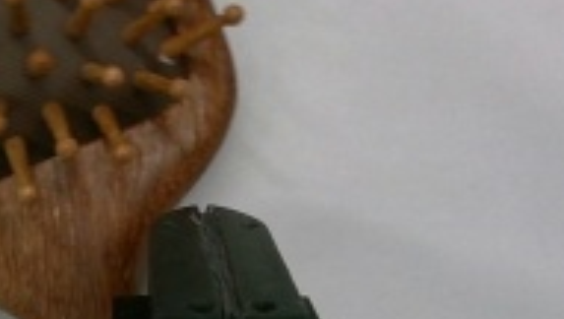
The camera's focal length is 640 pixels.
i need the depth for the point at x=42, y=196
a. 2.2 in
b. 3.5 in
b.
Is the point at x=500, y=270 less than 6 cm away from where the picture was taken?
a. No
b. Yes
a.
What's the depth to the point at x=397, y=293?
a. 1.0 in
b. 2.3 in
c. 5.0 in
c.
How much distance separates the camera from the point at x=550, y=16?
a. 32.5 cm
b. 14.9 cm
b.
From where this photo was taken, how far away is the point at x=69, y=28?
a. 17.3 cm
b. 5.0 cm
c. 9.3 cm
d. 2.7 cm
c.
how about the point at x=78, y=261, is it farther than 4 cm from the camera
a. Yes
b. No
a.
